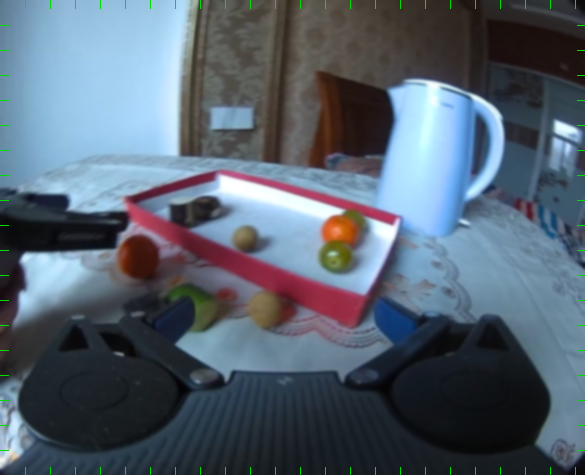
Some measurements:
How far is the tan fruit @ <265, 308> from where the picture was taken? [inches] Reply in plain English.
It's 7.6 inches away.
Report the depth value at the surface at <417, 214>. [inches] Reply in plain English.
About 14.9 inches.
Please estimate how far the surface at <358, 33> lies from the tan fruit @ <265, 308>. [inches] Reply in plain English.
~62.3 inches
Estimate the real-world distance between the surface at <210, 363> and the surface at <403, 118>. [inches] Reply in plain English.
15.9 inches
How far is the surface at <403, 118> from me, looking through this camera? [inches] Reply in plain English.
The surface at <403, 118> sits about 14.4 inches away.
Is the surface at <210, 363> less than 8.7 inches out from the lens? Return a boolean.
True
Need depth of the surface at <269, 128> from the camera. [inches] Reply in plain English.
44.3 inches from the camera.
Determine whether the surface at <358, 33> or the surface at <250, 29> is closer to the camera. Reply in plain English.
The surface at <250, 29>.
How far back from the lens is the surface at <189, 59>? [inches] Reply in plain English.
Roughly 32.1 inches from the viewpoint.
